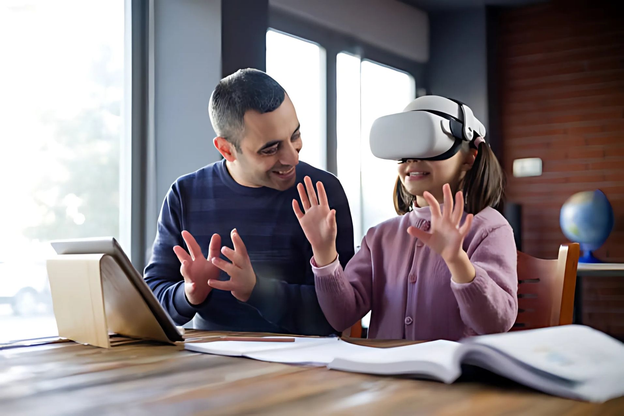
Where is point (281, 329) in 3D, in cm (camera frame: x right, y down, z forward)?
(-8, 30, 152)

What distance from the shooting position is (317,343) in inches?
40.8

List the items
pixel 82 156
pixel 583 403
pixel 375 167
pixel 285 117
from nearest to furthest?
pixel 583 403
pixel 285 117
pixel 82 156
pixel 375 167

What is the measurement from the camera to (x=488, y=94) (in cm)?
445

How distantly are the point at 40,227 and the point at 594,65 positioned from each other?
376cm

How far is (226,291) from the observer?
154cm

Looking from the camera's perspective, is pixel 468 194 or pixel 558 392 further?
pixel 468 194

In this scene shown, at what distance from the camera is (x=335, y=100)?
11.7 ft

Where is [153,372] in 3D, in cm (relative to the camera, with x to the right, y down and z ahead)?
(-21, 21, 79)

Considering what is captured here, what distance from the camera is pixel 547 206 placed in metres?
4.32

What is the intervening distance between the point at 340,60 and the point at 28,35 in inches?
77.4

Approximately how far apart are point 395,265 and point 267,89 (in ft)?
1.93

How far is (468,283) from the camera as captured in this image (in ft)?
3.92

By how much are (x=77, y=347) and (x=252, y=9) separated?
186 centimetres

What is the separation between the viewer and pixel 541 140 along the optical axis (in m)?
4.41

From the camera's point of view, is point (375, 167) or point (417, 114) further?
point (375, 167)

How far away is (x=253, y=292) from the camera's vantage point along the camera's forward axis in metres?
1.39

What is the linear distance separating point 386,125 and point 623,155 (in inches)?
127

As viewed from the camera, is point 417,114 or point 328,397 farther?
point 417,114

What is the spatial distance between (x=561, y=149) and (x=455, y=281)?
11.5 feet

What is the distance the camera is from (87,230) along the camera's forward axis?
2.33 meters

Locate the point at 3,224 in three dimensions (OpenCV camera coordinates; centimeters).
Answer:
(-107, 6, 210)

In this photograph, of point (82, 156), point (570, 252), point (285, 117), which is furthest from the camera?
point (82, 156)
